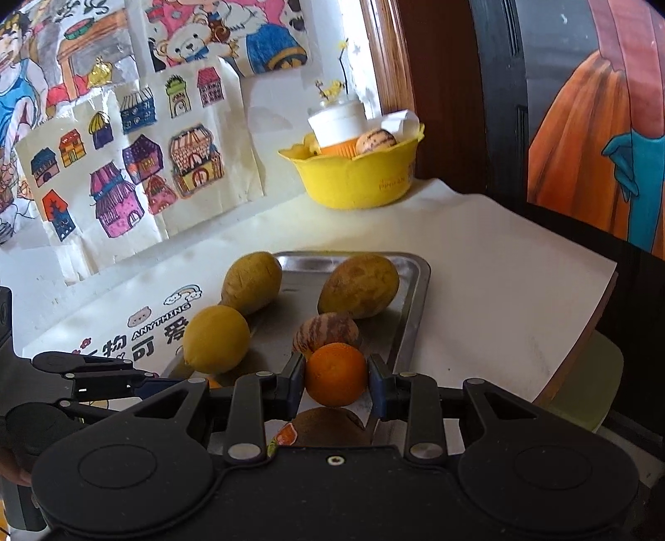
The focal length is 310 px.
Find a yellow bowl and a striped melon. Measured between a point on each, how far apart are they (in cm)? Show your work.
Yellow bowl: at (375, 179), depth: about 39.2 cm
Striped melon: at (324, 329), depth: about 20.7 cm
Offset in the image plane: about 18.0 cm
Depth offset = 39.2 - 20.7 = 18.5 cm
Distance = sqrt(offset in the image plane^2 + depth offset^2) = sqrt(18.0^2 + 18.5^2) = 25.8 cm
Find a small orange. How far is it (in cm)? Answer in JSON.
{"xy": [336, 371], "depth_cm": 12.4}
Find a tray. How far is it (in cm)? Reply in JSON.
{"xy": [389, 335], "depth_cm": 25.0}
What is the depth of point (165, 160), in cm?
39.3
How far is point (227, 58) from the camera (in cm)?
37.0
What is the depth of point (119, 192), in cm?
37.1
